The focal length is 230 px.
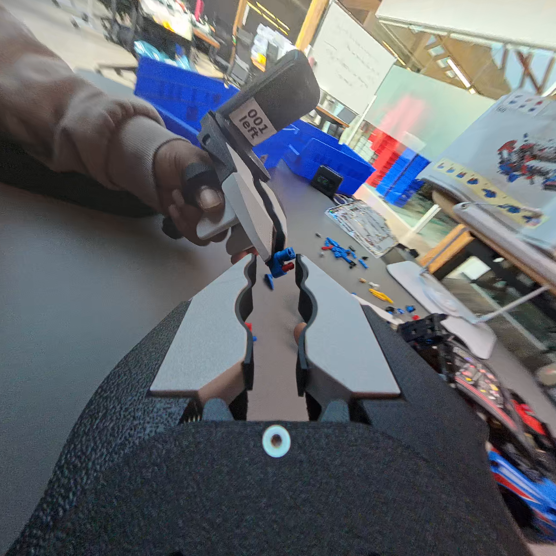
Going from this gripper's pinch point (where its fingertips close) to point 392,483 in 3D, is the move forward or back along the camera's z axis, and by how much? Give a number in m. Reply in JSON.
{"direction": "back", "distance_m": 0.109}

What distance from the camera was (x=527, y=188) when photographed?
0.364m

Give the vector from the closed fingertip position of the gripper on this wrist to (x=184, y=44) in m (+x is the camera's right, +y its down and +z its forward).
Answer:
(-0.800, -1.976, 1.833)

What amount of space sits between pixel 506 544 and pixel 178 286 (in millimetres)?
237

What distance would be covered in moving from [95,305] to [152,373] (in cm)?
15.8

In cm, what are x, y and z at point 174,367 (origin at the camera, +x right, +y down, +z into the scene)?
(-3.0, 2.6, 6.9)

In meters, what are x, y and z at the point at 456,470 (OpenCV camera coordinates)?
(0.037, 0.040, 0.049)

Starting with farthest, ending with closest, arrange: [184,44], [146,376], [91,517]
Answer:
[184,44]
[146,376]
[91,517]

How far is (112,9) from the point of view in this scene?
2.098m

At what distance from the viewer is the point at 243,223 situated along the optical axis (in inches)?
6.05

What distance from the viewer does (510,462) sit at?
0.193m

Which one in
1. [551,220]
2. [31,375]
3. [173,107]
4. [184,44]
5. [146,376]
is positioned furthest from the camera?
[184,44]

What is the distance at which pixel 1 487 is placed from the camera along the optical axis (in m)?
0.109

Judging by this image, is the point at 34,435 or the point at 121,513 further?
the point at 34,435

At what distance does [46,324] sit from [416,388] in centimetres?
22.0

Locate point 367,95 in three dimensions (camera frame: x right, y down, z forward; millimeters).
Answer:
(1048, -2135, 2728)

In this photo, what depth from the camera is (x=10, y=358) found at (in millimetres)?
141

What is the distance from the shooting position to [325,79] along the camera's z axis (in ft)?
8.385

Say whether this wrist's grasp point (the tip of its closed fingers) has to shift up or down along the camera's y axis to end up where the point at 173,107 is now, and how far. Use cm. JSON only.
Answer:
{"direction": "up", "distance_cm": 32.9}

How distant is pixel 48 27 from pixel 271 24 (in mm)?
4151

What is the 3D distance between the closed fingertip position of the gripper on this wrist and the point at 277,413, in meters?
0.128

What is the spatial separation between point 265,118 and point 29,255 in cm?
23.3

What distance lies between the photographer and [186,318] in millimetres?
86

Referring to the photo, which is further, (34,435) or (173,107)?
(173,107)

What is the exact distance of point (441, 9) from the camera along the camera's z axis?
362.6cm

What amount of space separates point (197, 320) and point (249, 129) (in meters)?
0.218

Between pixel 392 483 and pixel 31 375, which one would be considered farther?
pixel 31 375
